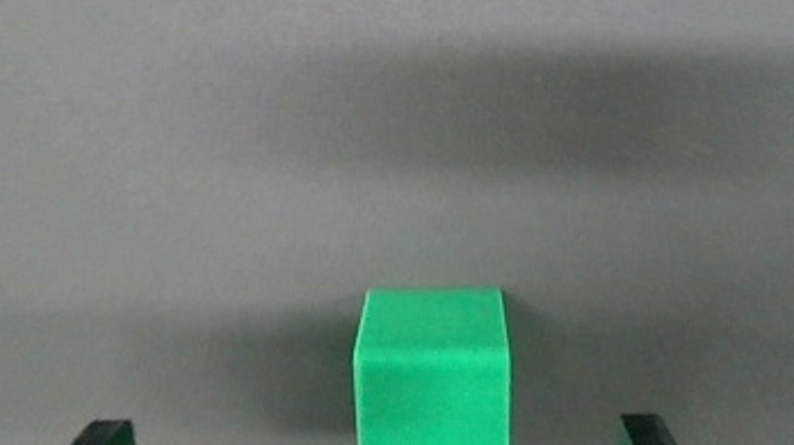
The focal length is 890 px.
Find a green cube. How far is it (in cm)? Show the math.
Location: (432, 354)
Opposite edges: (357, 389), (509, 389)
Size in the image = 509 - 357 = 152 px
Actual size: about 3.3 cm
Depth = focal length * actual size / size in the image = 890 * 3.3 / 152 = 19.3 cm
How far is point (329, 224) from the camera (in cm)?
22.0
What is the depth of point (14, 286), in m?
0.225
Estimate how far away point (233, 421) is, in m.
0.234
